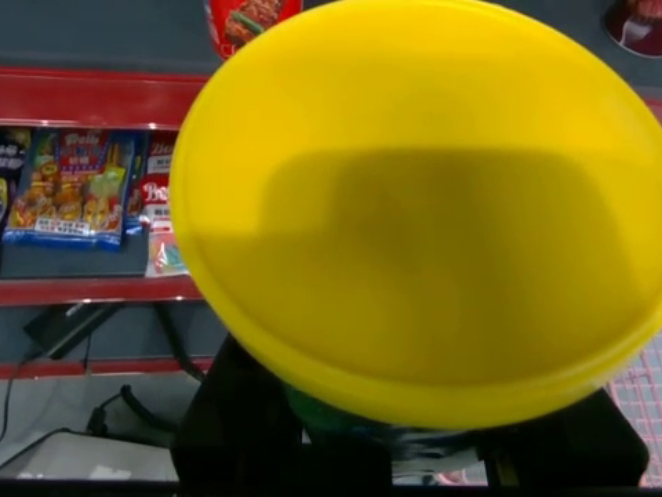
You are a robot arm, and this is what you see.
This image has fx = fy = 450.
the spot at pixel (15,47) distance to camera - 0.309 metres
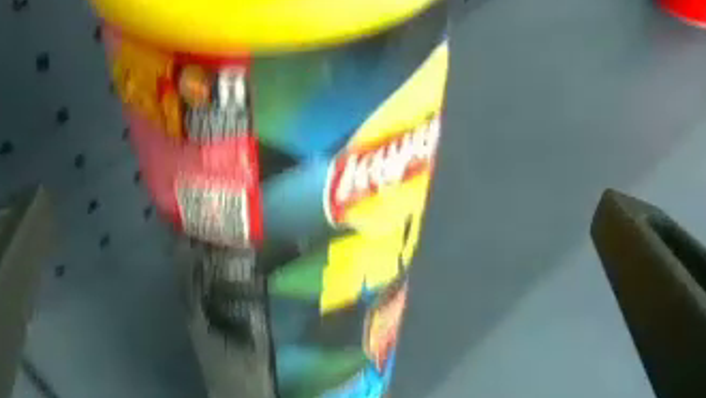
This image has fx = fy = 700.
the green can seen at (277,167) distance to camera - 0.131 metres
